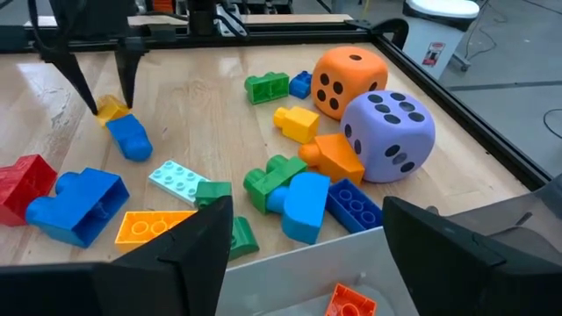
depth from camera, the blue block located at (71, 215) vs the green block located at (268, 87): closer
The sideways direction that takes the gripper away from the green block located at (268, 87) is right.
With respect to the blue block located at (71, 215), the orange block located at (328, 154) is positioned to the right in the frame.
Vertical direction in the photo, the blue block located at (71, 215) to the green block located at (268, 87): up.
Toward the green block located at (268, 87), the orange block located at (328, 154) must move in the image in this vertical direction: up.
